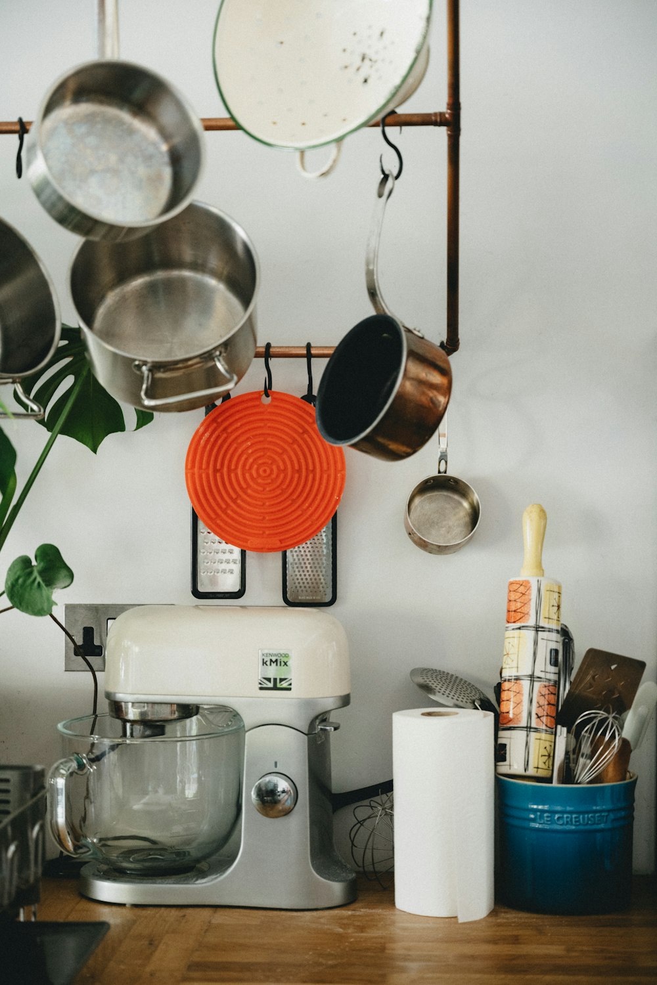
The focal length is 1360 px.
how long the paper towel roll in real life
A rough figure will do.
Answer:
0.2 metres.
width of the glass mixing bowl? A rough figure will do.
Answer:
0.2 metres.
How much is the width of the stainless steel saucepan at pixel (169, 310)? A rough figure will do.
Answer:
0.2 metres.
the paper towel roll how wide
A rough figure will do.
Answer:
0.1 metres.
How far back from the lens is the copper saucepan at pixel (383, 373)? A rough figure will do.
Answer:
1.5 metres.
